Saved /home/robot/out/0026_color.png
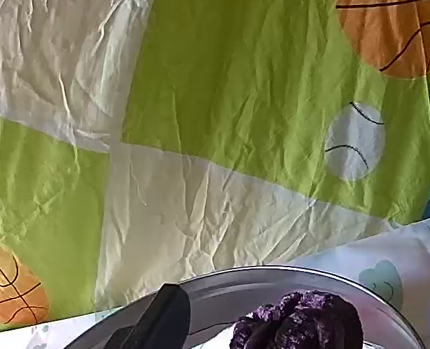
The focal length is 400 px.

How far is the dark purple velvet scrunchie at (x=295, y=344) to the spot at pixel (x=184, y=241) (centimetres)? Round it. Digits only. 28
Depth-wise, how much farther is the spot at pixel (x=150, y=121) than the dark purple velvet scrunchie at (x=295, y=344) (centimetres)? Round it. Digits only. 23
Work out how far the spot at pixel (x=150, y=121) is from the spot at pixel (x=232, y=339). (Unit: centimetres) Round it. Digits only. 24
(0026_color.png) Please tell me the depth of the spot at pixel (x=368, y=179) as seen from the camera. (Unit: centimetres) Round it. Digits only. 34
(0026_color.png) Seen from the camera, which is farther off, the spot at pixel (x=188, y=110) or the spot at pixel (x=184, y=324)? spot at pixel (x=188, y=110)
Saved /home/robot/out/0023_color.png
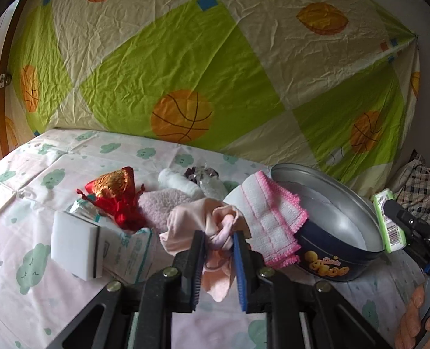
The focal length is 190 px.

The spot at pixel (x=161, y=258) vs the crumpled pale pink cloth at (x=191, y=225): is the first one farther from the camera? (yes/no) yes
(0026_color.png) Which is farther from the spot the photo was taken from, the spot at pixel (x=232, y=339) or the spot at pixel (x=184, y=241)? spot at pixel (x=184, y=241)
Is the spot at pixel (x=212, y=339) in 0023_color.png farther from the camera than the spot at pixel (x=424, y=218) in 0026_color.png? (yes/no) no
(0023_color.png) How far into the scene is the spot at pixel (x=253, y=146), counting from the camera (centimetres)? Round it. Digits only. 49
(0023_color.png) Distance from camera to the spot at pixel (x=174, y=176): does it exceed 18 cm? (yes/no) yes
